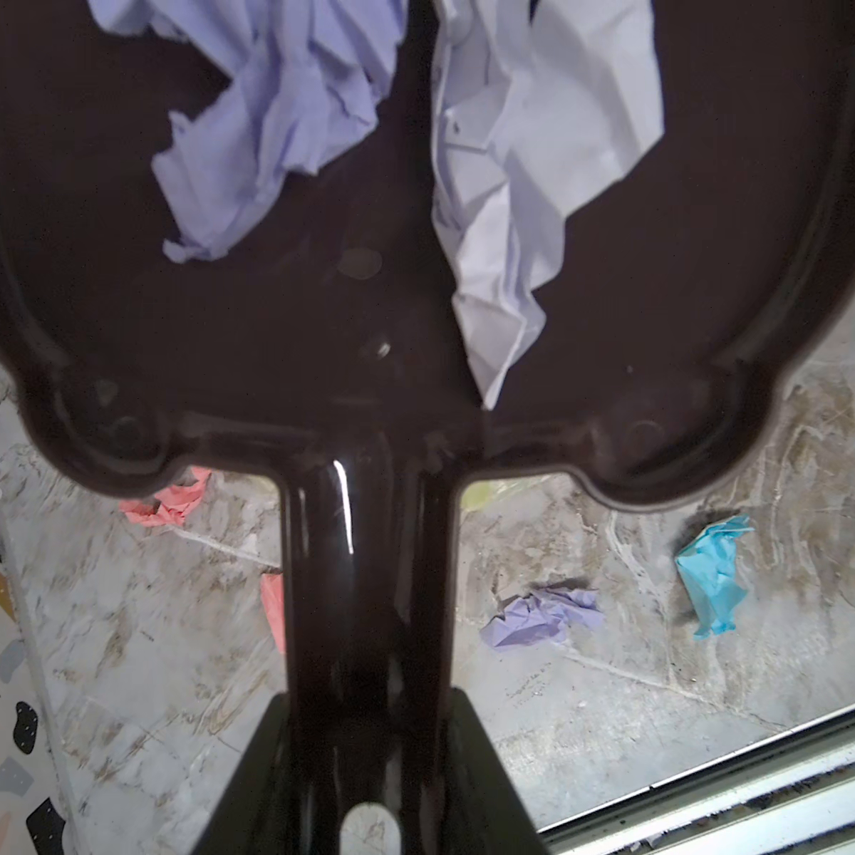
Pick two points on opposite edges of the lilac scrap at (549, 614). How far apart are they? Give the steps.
Physical size ≈ 8.3 cm
Edges: (486, 624), (597, 607)
Size in the image = sqrt((597 - 486)^2 + (624 - 607)^2) = 112 px
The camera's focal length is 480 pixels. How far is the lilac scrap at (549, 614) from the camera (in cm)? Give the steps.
Depth = focal length * physical size / size in the image = 480 * 8.3 / 112 = 35.6 cm
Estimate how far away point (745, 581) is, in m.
0.341
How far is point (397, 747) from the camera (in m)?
0.077
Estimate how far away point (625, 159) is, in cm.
7.5
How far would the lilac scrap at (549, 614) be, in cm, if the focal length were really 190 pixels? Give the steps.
Depth = focal length * physical size / size in the image = 190 * 8.3 / 112 = 14.1 cm
